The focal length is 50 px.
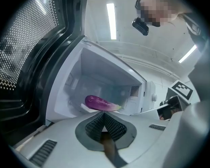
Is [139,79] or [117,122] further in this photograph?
[139,79]

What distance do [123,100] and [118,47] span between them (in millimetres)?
2601

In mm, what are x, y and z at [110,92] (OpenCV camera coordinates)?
(45, 71, 398)

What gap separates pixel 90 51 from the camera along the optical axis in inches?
5.00

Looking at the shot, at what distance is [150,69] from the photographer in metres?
2.191

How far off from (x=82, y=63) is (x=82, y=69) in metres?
0.070

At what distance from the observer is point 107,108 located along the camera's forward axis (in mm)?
162

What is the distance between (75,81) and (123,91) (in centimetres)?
30.4

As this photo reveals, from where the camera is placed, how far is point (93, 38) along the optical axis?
2.094 m

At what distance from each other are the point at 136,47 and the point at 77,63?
8.579ft

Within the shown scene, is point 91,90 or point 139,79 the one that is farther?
point 91,90

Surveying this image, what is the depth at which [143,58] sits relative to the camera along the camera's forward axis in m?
2.014

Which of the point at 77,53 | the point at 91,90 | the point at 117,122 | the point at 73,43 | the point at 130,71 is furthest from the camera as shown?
the point at 91,90

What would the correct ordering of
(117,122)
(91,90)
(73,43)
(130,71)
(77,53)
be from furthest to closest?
1. (91,90)
2. (130,71)
3. (77,53)
4. (73,43)
5. (117,122)

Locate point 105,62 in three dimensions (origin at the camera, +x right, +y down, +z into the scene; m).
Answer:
(0.001, -0.069, 0.155)

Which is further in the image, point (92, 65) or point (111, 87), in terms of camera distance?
point (111, 87)

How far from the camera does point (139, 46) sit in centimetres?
162.0

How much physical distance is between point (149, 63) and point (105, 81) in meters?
2.591

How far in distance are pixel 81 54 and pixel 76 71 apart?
10.7cm

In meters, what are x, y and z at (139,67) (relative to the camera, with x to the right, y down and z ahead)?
(1.789, -0.869, 2.323)

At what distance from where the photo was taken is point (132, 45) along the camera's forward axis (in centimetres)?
169.2

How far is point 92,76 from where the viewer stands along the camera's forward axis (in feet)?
1.135

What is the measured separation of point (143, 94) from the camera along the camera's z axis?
20.6 centimetres
